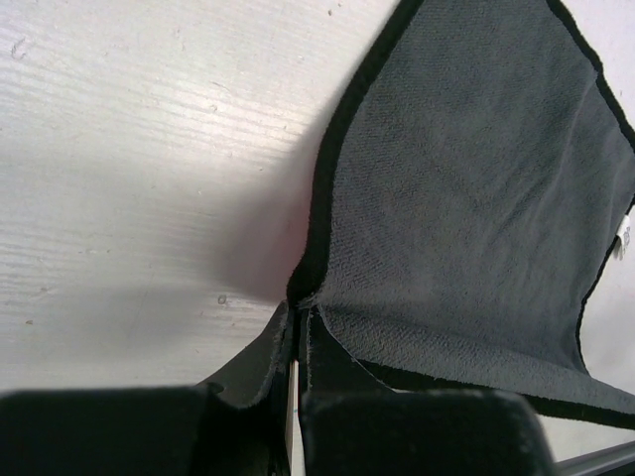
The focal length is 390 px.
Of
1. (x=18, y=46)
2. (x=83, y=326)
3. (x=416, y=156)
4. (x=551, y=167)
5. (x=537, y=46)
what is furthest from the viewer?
(x=551, y=167)

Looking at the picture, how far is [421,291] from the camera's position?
0.234 m

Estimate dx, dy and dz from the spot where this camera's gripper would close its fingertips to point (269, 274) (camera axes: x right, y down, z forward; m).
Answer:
(-0.019, -0.008, 0.042)

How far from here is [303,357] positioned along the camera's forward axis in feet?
0.295

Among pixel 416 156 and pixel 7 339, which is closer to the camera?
pixel 7 339

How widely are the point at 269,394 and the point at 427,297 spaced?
185 mm

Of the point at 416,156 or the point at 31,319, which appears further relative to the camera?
the point at 416,156

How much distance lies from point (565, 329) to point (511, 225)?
0.128m

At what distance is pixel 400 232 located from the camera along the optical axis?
219mm

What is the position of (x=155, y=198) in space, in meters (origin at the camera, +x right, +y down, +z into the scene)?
(-0.070, -0.018, 0.160)

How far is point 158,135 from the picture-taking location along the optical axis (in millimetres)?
156

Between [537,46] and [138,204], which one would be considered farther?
[537,46]

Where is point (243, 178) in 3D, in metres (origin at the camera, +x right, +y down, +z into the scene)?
(-0.036, -0.028, 0.175)

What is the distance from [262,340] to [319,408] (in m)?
0.071

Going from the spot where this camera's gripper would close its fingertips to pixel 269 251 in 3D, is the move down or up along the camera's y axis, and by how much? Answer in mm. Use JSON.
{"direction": "up", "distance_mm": 19}

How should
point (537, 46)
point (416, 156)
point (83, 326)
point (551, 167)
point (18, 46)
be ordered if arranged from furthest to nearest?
point (551, 167)
point (537, 46)
point (416, 156)
point (83, 326)
point (18, 46)

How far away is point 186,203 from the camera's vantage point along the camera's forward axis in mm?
166

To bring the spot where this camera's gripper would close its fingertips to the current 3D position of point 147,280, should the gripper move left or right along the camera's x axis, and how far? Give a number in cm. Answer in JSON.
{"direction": "left", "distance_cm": 6.7}

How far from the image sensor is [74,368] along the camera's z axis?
0.157 metres

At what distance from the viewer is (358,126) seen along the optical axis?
7.76 inches

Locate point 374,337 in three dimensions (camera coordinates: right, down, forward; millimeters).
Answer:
(28, 53, 213)

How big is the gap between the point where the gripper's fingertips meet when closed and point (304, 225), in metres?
0.056

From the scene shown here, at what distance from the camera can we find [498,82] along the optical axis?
0.776 ft

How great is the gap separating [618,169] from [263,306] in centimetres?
31.6

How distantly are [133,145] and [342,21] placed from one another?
0.112m

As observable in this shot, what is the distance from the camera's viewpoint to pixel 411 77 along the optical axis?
20.7cm

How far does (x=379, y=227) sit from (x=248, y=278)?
0.076 metres
